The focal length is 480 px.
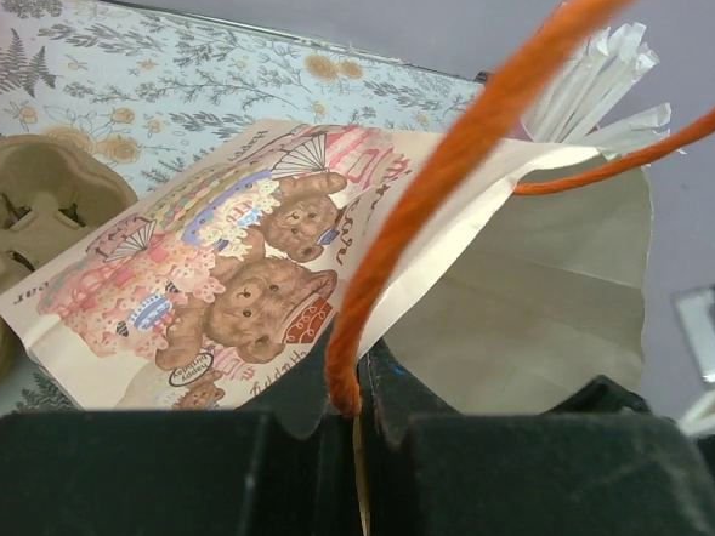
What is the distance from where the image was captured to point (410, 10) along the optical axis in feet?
1.927

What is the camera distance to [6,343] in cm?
26.9

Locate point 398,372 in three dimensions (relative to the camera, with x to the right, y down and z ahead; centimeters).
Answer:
(0.9, 2.2, 9.8)

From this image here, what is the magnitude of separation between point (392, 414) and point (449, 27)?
651 mm

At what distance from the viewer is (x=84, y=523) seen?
0.029 meters

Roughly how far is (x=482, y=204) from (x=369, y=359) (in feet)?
0.173

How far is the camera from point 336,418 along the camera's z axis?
0.076 m

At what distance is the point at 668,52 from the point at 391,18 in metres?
0.312

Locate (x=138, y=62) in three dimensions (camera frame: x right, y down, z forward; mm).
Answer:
(-214, -201, 464)

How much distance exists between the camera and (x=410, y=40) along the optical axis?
2.058 ft

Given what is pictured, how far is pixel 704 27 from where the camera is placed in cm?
46.1

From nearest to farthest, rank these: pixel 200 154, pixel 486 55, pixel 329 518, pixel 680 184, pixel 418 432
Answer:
pixel 418 432, pixel 329 518, pixel 200 154, pixel 680 184, pixel 486 55

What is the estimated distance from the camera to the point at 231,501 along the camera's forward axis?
0.030 metres

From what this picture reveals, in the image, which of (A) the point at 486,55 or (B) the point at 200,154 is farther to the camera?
(A) the point at 486,55

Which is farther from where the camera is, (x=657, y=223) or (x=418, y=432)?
(x=657, y=223)

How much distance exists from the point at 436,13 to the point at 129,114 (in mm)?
391

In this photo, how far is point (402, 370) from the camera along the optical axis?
99 millimetres

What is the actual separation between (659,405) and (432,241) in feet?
1.618

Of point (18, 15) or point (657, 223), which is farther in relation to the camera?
point (657, 223)

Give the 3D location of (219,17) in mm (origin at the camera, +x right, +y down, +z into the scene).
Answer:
(-158, -287, 544)

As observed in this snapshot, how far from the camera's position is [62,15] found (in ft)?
1.488

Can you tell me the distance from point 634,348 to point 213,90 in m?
0.441

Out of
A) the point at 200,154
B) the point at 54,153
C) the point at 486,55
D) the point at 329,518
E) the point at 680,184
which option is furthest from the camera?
the point at 486,55
